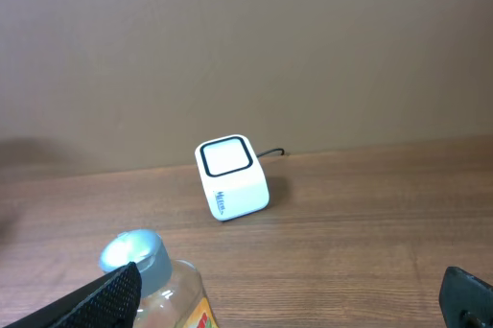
Input: If each object's y is its pixel distance from the top edge of the image, which is nearer zero, the bottle @ (175, 316) or the white scanner?
Output: the white scanner
Input: Considering only the silver cap @ (136, 246) and the white scanner, is the silver cap @ (136, 246) in the foreground or the background?
Output: the foreground
Input: If you ran a tape measure from the lens to each object, which of the white scanner or the bottle @ (175, 316) would give the larger reading?
Output: the white scanner
Input: Suppose the image is a map with north at the bottom. Is the silver cap @ (136, 246) north of the white scanner?
Output: yes
Input: Reading the photo as a north-up map, which of the silver cap @ (136, 246) or the bottle @ (175, 316) would you reach first when walking in from its northern edge?
Output: the silver cap
